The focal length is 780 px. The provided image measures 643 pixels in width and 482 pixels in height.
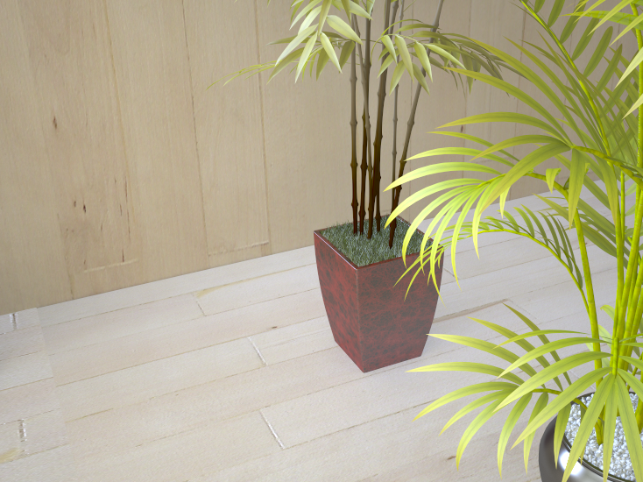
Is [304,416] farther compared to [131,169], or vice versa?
[131,169]

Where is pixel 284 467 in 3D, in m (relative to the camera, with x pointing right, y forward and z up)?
(-0.07, 1.39, -0.40)

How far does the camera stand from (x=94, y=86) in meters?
1.78

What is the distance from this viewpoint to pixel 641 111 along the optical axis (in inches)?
39.7

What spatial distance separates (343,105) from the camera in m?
2.08

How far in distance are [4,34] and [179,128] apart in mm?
452

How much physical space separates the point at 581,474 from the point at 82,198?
4.23 feet

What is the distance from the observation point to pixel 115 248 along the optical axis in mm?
1954

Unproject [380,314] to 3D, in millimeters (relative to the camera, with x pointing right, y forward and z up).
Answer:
(118, 1568, -146)

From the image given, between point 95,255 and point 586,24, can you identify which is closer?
point 95,255

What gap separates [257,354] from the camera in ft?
5.62

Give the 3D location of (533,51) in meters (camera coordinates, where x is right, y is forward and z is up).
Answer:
(0.62, 2.27, 0.56)

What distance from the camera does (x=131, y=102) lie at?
72.0 inches

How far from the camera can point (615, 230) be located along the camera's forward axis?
1.13 metres

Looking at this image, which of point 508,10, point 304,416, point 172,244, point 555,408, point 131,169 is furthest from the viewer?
point 508,10

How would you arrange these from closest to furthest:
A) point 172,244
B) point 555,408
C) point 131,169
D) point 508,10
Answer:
point 555,408 → point 131,169 → point 172,244 → point 508,10

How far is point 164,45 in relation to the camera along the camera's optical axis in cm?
181

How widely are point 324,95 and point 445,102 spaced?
39 centimetres

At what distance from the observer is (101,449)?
1446 mm

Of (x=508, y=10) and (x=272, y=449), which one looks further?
(x=508, y=10)

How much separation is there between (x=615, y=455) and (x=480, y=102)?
1364 millimetres

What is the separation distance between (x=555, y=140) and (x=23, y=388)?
4.25ft

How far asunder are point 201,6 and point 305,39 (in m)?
0.53
